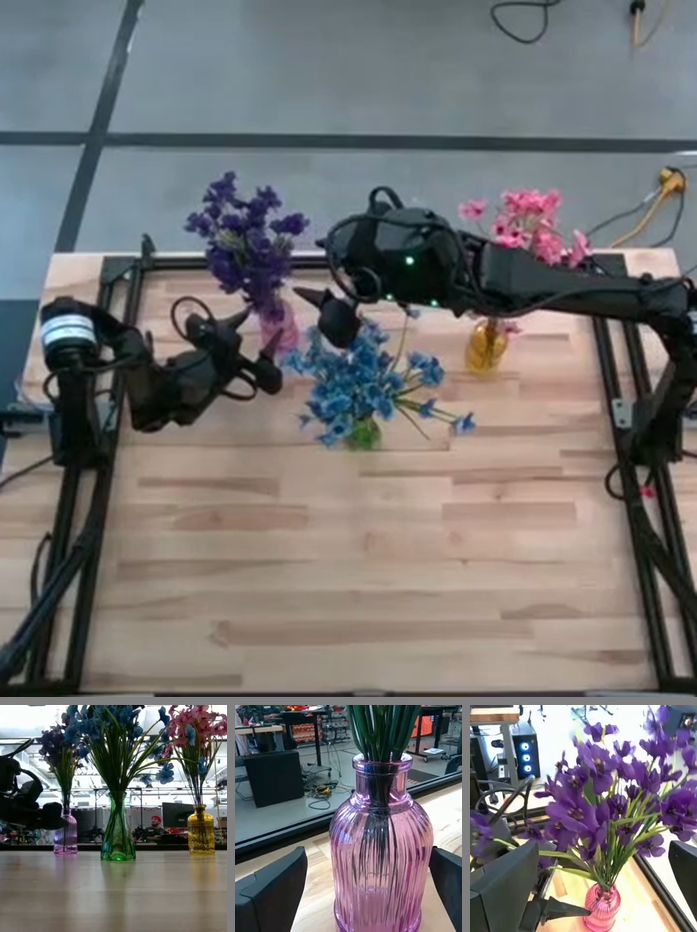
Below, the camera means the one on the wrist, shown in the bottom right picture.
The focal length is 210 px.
**Question:** Quick one: lateral offset from the jaws to the purple flowers at (622, 813)?
**Answer:** right by 0.9 inches

**Question:** Estimate the distance between the camera and the purple flowers at (622, 813).
**Answer:** 8.3 inches

